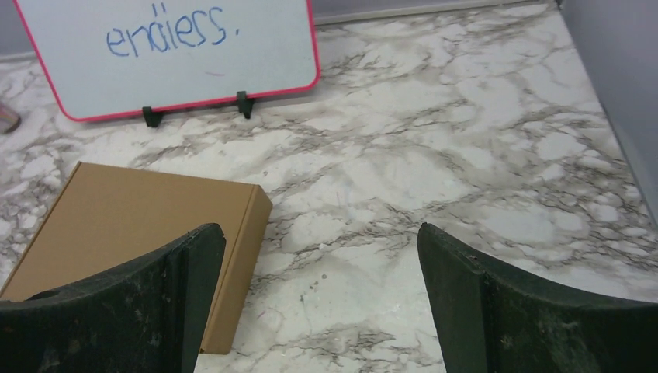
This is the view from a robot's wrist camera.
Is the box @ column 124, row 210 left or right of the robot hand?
Left
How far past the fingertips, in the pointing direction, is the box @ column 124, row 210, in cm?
15.6cm
